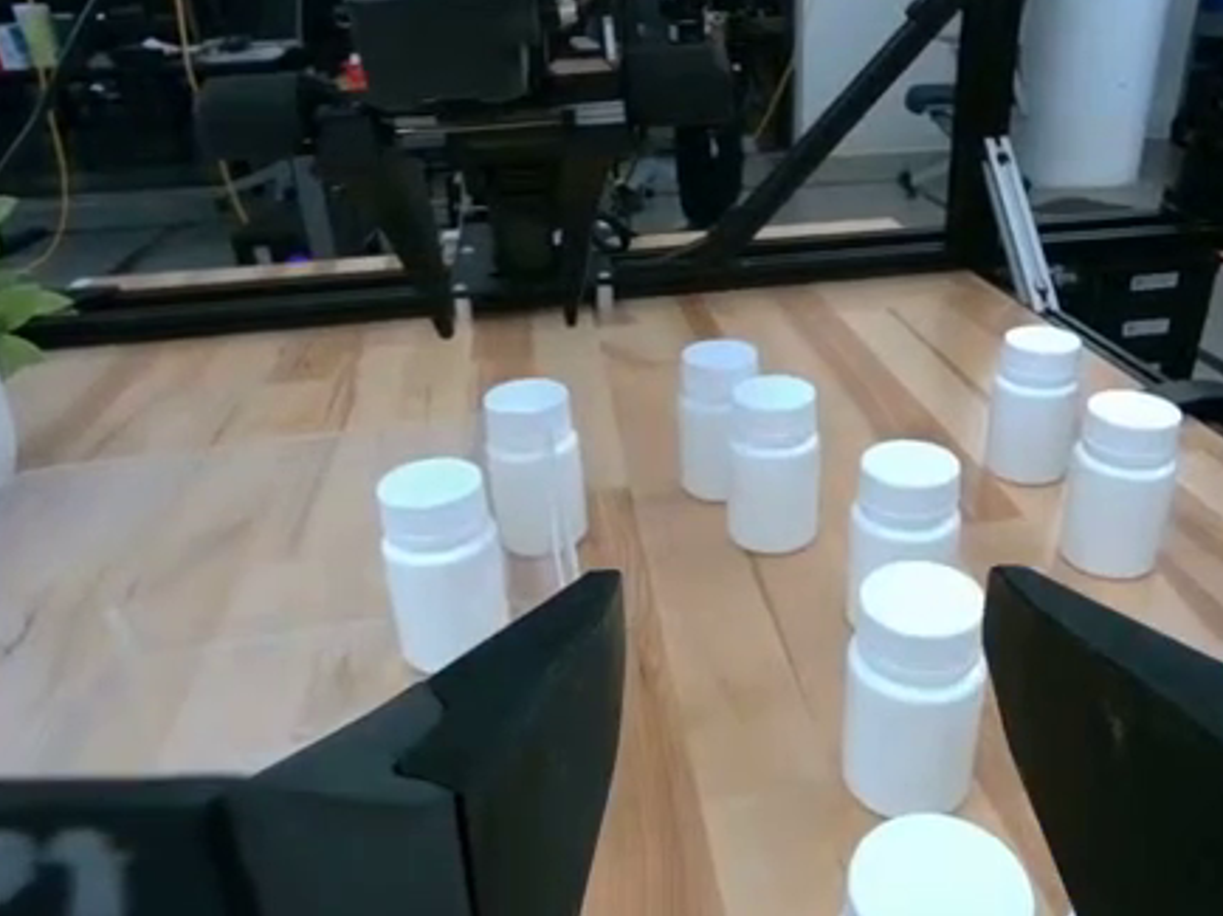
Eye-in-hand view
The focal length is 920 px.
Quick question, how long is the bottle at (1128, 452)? 7.6 centimetres
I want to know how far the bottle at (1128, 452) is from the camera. 35.5 centimetres
